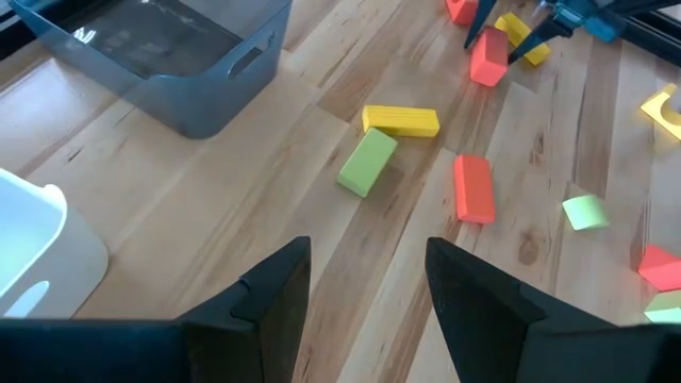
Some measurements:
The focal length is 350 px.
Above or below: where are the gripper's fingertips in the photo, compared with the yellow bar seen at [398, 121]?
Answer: Below.
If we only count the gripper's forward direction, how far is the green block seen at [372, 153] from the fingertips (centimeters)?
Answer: Around 19.9 cm.
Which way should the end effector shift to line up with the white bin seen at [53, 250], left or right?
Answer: Left.
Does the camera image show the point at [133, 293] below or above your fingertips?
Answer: Below.
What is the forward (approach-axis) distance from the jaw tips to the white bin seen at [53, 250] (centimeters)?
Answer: Around 4.7 cm.
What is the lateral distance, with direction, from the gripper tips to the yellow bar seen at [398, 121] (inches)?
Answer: Right: 1.6 in.
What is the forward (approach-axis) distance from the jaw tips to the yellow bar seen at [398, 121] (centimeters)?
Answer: Around 22.8 cm.
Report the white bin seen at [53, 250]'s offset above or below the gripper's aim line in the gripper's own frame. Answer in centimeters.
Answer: Down: 2.6 cm.
